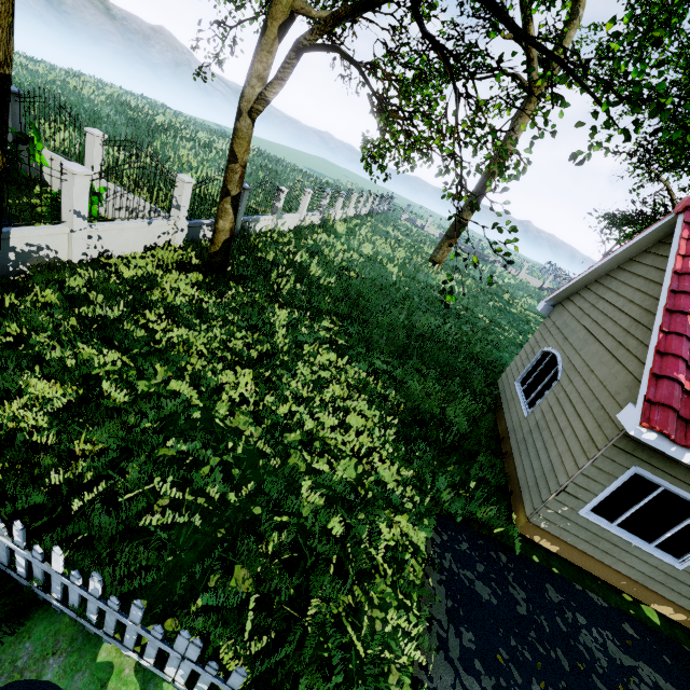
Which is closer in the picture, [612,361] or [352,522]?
[352,522]

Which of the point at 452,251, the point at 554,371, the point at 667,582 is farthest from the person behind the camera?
the point at 452,251

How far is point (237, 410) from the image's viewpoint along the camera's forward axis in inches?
255

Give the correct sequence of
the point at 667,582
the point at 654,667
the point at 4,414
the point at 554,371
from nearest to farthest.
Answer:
the point at 4,414
the point at 654,667
the point at 667,582
the point at 554,371

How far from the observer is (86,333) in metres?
6.46

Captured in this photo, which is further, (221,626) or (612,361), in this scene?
(612,361)

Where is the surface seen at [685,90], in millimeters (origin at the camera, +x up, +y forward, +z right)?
(13915, 18828, 18563)

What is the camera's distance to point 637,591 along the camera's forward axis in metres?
6.73

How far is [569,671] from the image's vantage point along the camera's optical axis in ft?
16.6

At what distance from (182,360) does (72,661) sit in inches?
180

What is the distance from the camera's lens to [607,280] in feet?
28.2

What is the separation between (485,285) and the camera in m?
28.3

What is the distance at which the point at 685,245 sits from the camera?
6.25 metres

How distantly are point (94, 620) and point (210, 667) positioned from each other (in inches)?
53.7

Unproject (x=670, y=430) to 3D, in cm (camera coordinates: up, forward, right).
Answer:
(-123, 496, 467)

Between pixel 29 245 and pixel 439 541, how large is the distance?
33.1 feet

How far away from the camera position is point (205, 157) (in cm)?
2489

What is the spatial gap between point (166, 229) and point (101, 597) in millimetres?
9961

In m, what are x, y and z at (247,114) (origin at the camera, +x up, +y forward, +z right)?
(5.52, 8.27, -2.34)

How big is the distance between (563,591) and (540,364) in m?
5.52

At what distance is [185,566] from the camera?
14.3 ft

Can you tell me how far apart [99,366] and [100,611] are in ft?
12.7

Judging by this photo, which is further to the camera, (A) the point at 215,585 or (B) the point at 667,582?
(B) the point at 667,582
